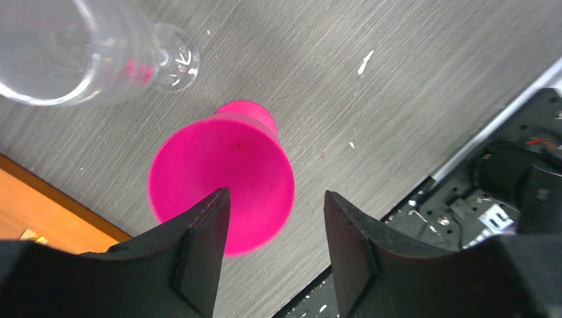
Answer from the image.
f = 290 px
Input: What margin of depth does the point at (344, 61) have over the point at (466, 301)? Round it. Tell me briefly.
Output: About 26 cm further away.
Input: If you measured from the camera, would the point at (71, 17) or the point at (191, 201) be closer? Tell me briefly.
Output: The point at (71, 17) sits closer.
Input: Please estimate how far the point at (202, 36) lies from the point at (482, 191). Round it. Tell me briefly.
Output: 36 cm or so.
